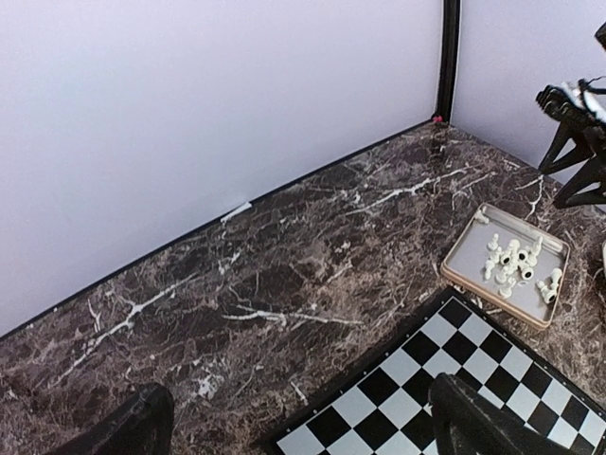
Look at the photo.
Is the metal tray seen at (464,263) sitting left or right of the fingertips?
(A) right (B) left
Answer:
(A)
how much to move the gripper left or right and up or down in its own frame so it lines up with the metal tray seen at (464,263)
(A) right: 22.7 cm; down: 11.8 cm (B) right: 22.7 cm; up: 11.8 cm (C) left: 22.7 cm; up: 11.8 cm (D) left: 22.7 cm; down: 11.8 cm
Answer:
(A)
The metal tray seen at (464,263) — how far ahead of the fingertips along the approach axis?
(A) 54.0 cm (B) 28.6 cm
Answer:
(B)
